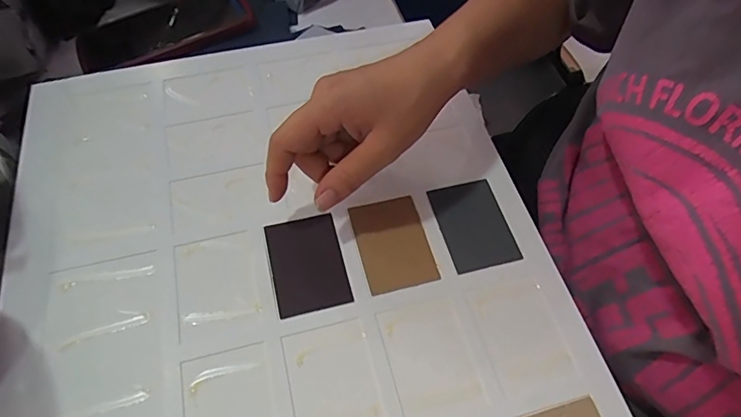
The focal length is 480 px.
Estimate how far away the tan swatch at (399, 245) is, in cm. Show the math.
Edge pixels: (382, 201), (406, 288)
Physical size ≈ 6.2 cm
Size in the image = √((406 - 382)² + (288 - 201)²) = 90 px
Depth = focal length × physical size / size in the image = 480 × 6.2 / 90 = 33.1 cm
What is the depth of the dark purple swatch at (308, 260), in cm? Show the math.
Edge pixels: (295, 220), (317, 311)
Physical size ≈ 6.3 cm
Size in the image = √((317 - 295)² + (311 - 220)²) = 94 px
Depth = focal length × physical size / size in the image = 480 × 6.3 / 94 = 32.2 cm
